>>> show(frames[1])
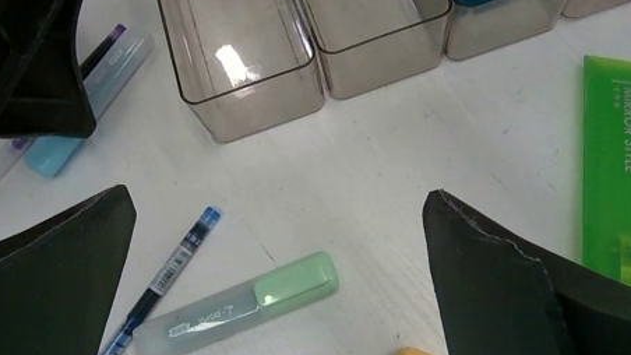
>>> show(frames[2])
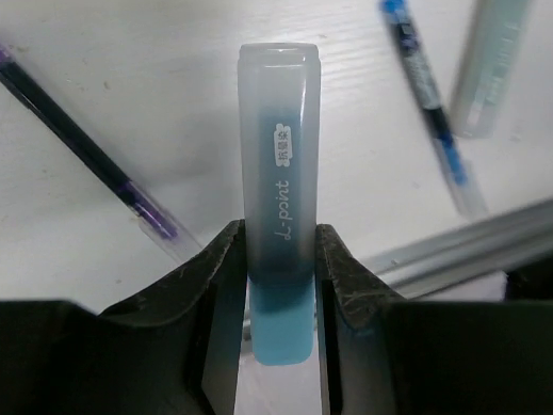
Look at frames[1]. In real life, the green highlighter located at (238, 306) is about 12.0 cm long.
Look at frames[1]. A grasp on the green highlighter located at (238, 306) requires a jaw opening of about 2.3 cm.
